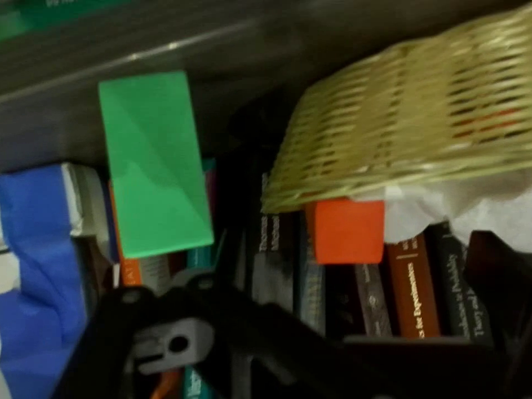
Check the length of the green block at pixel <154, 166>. 0.075 m
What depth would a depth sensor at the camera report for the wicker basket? 0.161 m
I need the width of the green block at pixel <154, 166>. 0.037 m
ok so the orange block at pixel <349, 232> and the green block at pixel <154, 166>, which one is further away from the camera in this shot the orange block
